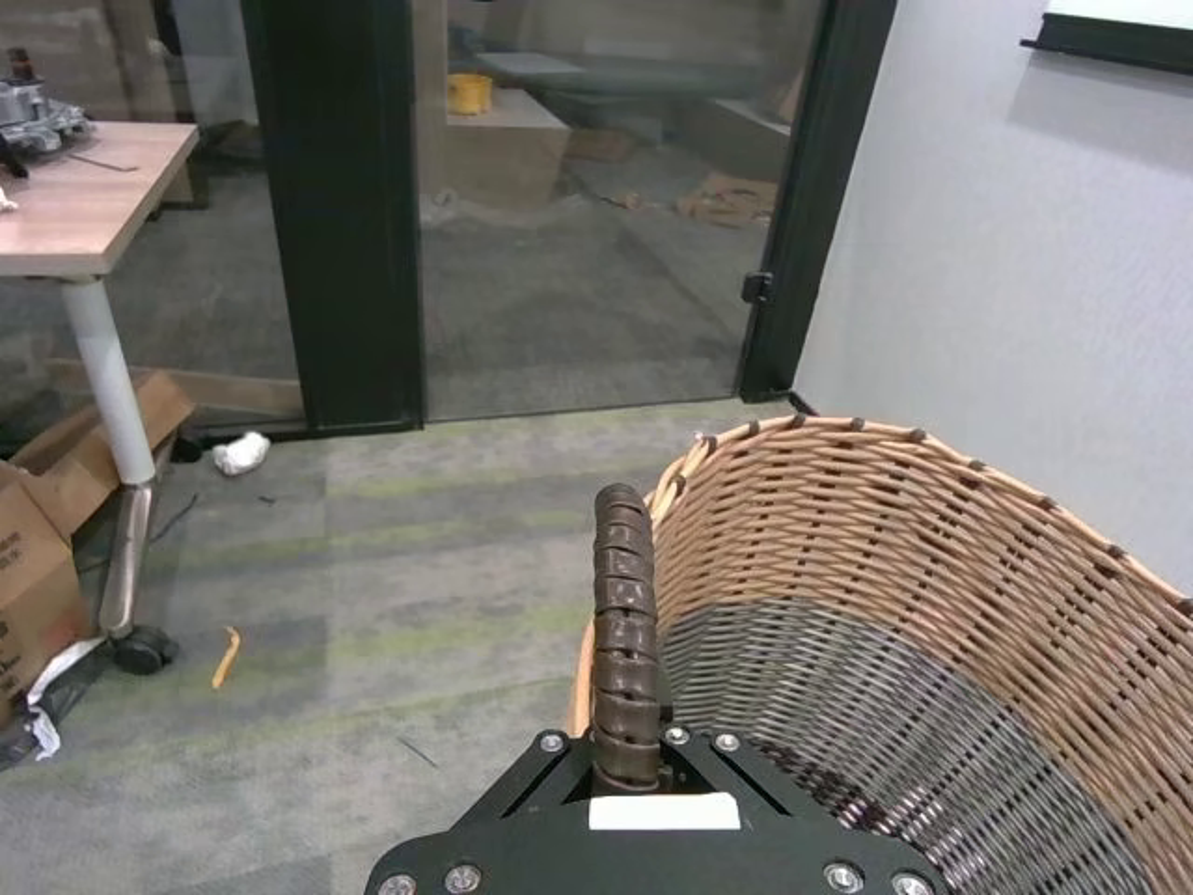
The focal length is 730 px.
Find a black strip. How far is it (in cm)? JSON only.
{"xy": [830, 82], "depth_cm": 164.6}
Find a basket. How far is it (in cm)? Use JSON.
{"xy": [962, 670], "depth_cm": 40.8}
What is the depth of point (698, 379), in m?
2.088
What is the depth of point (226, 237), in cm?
151.3
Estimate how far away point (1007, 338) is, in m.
1.413
